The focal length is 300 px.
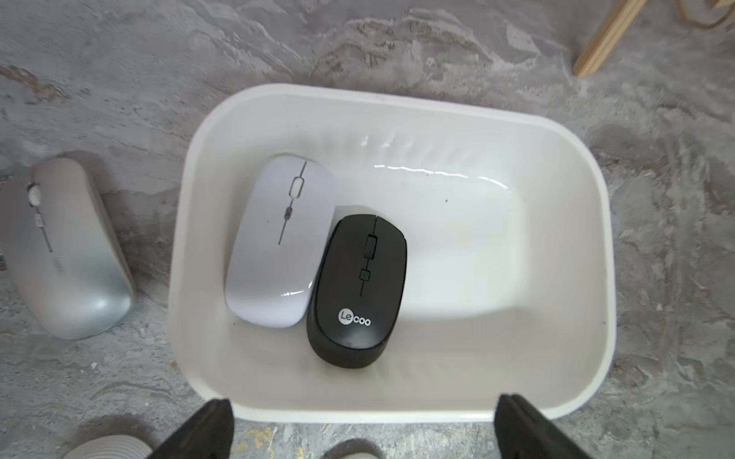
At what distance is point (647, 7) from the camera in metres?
0.293

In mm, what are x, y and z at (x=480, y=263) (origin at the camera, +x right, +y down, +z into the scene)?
(88, 25, 236)

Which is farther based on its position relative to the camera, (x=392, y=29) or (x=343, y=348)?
(x=392, y=29)

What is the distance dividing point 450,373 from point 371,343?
0.227 ft

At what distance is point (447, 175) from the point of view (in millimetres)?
239

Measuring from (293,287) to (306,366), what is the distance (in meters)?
0.051

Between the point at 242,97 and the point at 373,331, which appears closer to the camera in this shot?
the point at 242,97

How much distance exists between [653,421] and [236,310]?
0.333 metres

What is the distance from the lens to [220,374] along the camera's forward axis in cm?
15.7

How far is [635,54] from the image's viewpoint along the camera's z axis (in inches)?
11.19

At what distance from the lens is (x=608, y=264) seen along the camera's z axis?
0.581 feet

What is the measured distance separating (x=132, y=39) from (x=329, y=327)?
0.792 feet

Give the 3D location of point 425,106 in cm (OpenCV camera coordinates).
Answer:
(3.4, -6.7, 17.9)

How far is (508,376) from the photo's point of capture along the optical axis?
203 mm

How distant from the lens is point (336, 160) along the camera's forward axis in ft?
0.737

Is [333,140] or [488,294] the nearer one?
[333,140]

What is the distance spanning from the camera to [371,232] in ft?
0.677

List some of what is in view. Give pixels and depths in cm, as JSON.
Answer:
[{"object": "shallow white plastic storage box", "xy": [561, 287], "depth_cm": 20.6}, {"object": "glossy white mouse", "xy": [279, 240], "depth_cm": 18.9}, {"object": "matte black mouse", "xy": [358, 291], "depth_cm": 19.0}]
